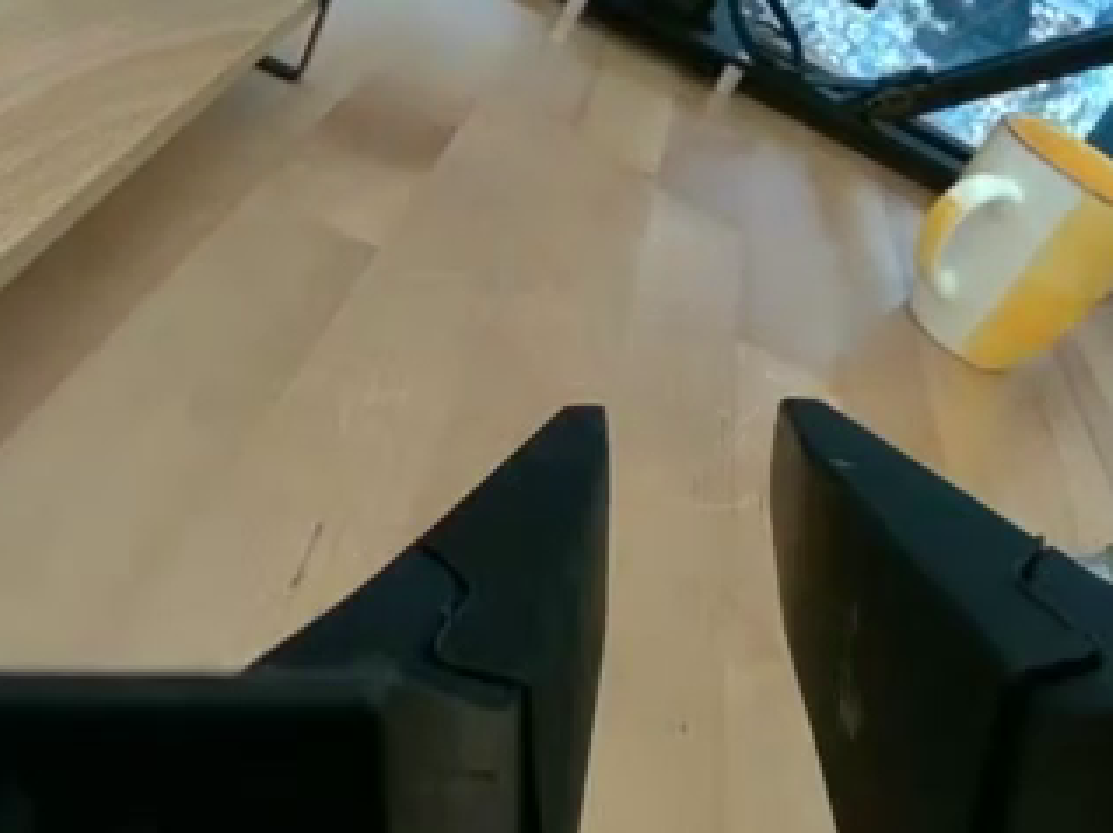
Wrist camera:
**Question:** Which side edge of the image is the mug close to, left or right? Answer in JSON.
**Answer:** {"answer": "right"}

**Question:** Is a right pan the correct fix for the mug being off-centre? Answer in JSON.
**Answer:** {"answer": "yes"}

